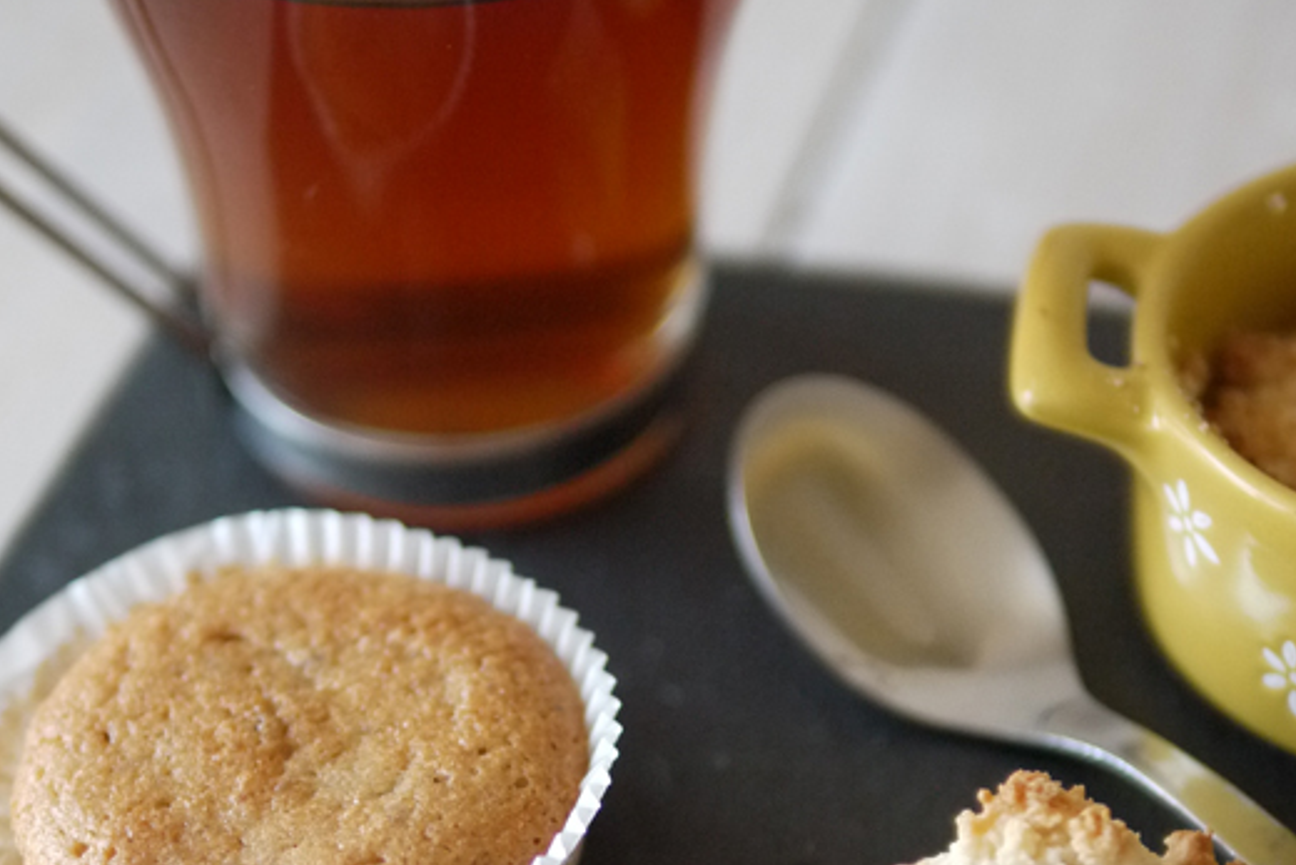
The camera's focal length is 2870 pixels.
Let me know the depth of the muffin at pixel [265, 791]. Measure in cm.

27.4

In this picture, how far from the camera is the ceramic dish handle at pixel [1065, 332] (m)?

0.286

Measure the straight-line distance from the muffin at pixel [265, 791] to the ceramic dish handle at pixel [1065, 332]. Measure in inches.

3.6

